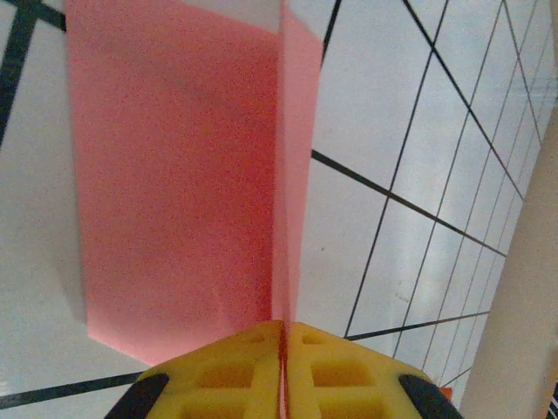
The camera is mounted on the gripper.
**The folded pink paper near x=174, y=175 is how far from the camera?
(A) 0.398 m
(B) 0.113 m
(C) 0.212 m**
B

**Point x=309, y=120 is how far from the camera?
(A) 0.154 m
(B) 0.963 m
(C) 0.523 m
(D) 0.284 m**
A

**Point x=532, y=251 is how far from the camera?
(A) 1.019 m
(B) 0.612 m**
B

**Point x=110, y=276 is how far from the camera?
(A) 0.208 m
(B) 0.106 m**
B

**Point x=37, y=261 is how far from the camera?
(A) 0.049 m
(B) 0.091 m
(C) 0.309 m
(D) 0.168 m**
B

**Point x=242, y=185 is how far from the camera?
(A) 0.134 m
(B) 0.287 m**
A

